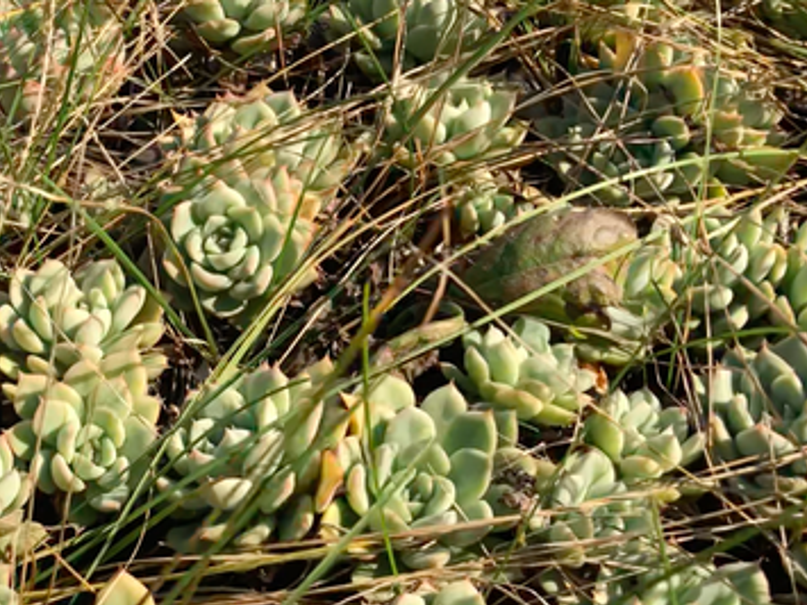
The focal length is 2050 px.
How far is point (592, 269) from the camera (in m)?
0.95
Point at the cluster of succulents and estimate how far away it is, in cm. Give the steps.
Location: (246, 203)
Edge pixels: (201, 310), (292, 94)
Apparent size = √((292 - 201)² + (310 - 94)²) = 234 px
Actual size ≈ 11.4 cm
Depth = focal length × actual size / apparent size = 2050 × 11.4 / 234 = 99.9 cm
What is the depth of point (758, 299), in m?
0.98
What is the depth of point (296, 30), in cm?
112.7
